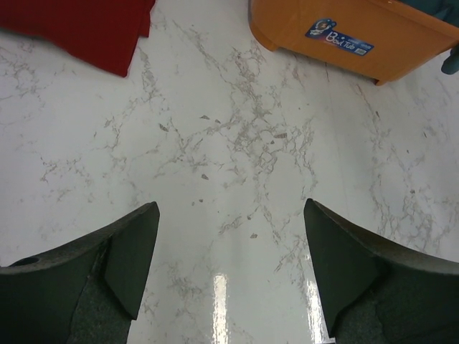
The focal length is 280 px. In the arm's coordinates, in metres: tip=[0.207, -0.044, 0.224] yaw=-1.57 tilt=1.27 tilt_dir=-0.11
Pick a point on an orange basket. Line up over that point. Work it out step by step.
Orange basket: at (380, 39)
Where the gripper would land: (172, 249)
Offset right in the picture ≈ 0.289 m
Offset up in the picture ≈ 0.324 m
Picture right, in the arm's axes = (cos(yaw), sin(yaw)) = (cos(-1.57), sin(-1.57)) = (0.001, -1.000)
Picture up, in the arm's axes = (-sin(yaw), cos(yaw)) = (1.000, 0.001)
Move = offset right · picture right + offset up · picture up = 0.289 · (0.001, -1.000) + 0.324 · (1.000, 0.001) = (0.324, -0.289) m
New position = tip + move = (0.207, -0.044) + (0.324, -0.289) = (0.531, -0.333) m
Length of the move = √(0.324² + (-0.289)²) = 0.434 m
Already lined up (within 0.02 m)? 0.434 ≥ 0.02, so no
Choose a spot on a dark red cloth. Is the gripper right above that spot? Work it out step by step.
Dark red cloth: at (99, 31)
Where the gripper would land: (172, 249)
Offset right in the picture ≈ -0.121 m
Offset up in the picture ≈ 0.271 m
Picture right, in the arm's axes = (cos(yaw), sin(yaw)) = (cos(-1.57), sin(-1.57)) = (0.001, -1.000)
Picture up, in the arm's axes = (-sin(yaw), cos(yaw)) = (1.000, 0.001)
Move = offset right · picture right + offset up · picture up = -0.121 · (0.001, -1.000) + 0.271 · (1.000, 0.001) = (0.271, 0.121) m
New position = tip + move = (0.207, -0.044) + (0.271, 0.121) = (0.478, 0.077) m
Length of the move = √(0.271² + 0.121²) = 0.297 m
Lined up (within 0.02 m)? 0.297 ≥ 0.02, so no
